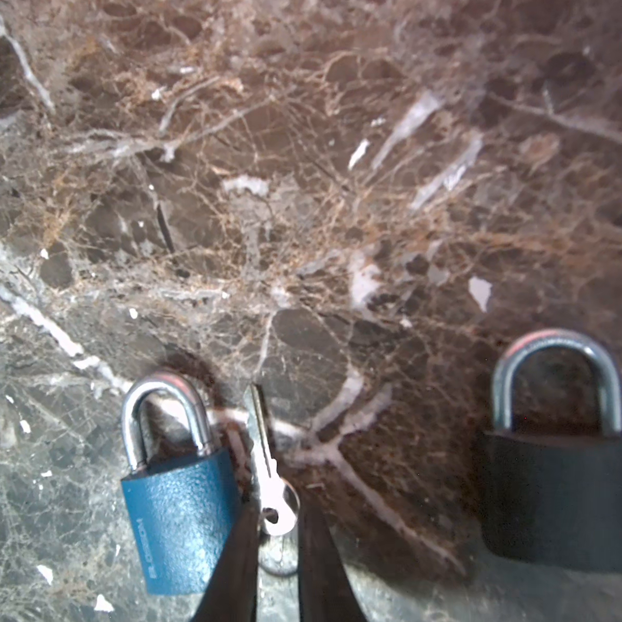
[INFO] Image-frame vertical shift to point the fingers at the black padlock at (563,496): up
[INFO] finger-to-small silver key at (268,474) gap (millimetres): 15
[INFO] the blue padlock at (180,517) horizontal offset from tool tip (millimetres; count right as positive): -27
